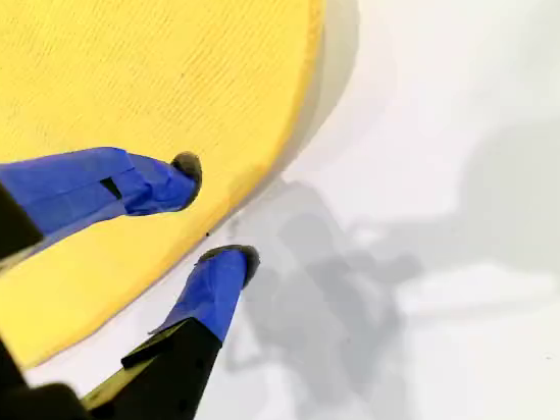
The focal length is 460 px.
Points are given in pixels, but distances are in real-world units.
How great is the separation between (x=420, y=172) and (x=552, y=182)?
0.038m

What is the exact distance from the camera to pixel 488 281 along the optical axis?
155 millimetres

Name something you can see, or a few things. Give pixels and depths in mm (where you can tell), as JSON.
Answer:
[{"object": "towel", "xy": [128, 60]}, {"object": "bare table", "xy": [456, 83], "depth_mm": 146}]

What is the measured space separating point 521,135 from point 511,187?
1.6 centimetres

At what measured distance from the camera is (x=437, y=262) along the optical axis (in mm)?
161

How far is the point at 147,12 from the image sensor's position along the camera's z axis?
18.2 cm

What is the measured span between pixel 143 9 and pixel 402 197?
0.408 feet

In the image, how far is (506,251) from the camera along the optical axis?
0.151 metres

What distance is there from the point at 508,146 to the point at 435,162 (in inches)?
0.87

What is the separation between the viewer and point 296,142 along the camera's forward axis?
17.4 centimetres

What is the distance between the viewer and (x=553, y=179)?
5.53 inches

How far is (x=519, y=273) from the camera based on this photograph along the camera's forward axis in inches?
5.92

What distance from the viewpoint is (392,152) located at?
160 millimetres

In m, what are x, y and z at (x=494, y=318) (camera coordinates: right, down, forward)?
(0.072, 0.037, 0.157)

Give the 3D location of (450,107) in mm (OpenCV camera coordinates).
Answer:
(55, -33, 149)
